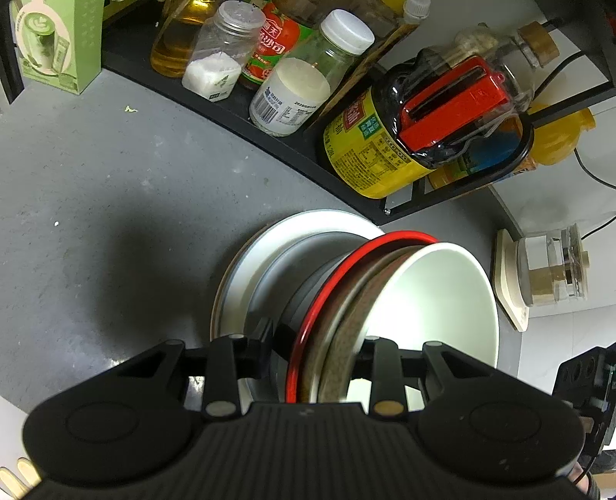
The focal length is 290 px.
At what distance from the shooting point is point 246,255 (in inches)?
7.30

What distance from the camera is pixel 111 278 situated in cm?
17.2

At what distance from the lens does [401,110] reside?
0.20 m

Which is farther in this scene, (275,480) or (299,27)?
(299,27)

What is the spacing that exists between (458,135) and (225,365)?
0.776ft

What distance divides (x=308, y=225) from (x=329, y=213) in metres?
0.02

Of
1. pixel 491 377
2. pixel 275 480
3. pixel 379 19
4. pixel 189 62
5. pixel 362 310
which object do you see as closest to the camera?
pixel 275 480

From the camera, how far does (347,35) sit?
0.15 m

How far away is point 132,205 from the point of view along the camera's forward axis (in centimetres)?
18.9

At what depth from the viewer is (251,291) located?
18.5 cm

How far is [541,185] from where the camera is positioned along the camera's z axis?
40.2cm

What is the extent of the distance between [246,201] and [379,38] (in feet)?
0.58

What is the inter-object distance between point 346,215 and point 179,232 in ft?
0.45

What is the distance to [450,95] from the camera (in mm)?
164

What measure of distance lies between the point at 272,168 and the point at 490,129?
0.662 ft

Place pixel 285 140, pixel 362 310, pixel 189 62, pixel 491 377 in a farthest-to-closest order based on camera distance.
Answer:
1. pixel 285 140
2. pixel 189 62
3. pixel 362 310
4. pixel 491 377

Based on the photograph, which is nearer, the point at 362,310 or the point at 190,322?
the point at 362,310

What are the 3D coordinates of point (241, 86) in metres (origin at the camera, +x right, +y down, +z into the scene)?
(-0.065, -0.172, 0.249)

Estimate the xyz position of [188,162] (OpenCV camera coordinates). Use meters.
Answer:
(-0.098, -0.079, 0.219)

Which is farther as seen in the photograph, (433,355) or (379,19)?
(379,19)

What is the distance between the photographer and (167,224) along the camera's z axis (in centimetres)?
20.2

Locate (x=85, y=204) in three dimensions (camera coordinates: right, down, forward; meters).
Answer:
(-0.165, -0.039, 0.167)

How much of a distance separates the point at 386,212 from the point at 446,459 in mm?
277
